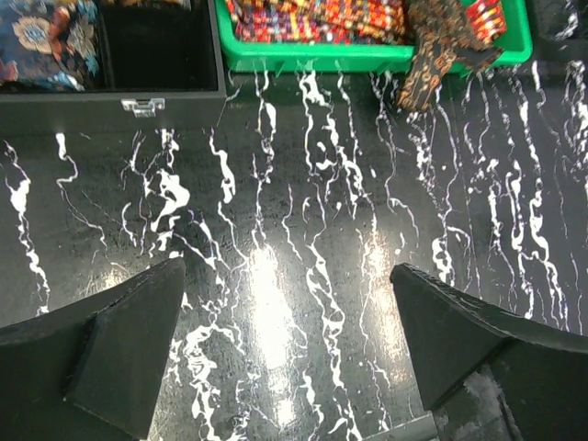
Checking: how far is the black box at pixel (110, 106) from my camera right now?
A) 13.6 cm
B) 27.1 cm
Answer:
B)
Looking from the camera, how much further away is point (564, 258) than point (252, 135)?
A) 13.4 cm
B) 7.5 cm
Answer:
A)
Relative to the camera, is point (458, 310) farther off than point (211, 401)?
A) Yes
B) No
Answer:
B)
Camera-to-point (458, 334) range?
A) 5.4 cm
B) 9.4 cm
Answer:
B)
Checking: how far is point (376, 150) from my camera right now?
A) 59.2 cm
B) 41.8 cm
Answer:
B)
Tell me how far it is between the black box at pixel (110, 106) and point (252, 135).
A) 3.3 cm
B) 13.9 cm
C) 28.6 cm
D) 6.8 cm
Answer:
B)
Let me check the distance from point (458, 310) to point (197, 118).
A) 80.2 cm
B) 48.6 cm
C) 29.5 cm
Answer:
C)
